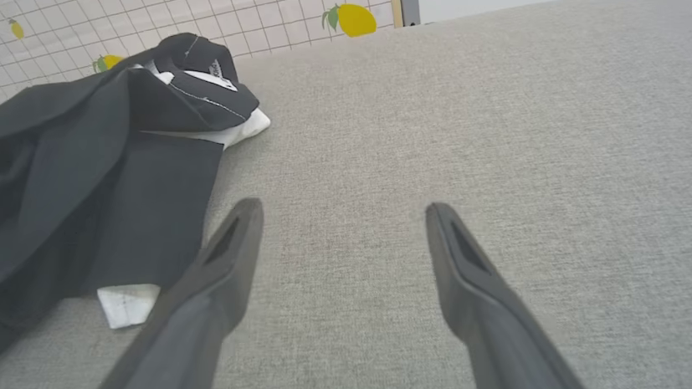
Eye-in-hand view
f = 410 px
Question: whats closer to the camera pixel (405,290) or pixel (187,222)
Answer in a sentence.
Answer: Pretty sure it's pixel (405,290).

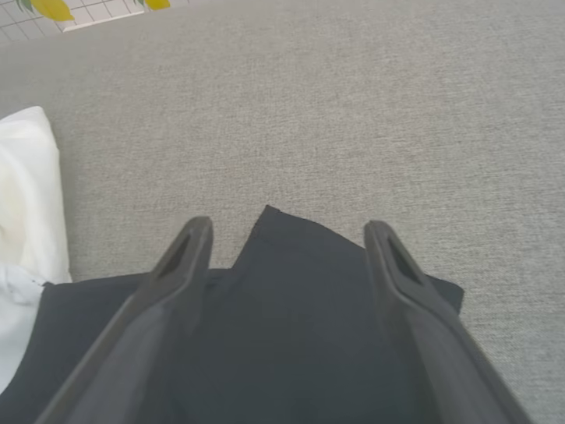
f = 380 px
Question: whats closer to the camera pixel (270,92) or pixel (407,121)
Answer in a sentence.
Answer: Pretty sure it's pixel (407,121).

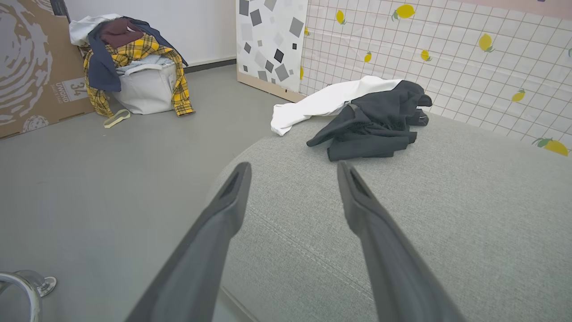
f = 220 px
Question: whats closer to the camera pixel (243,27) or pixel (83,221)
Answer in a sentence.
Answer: Pretty sure it's pixel (83,221).

